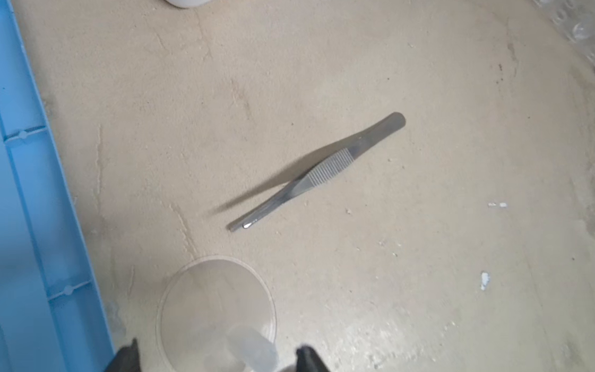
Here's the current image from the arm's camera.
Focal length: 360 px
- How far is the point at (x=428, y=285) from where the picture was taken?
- 24.1 cm.
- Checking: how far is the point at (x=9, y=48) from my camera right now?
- 15.9 cm.
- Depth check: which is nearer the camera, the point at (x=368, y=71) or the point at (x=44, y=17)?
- The point at (x=44, y=17).
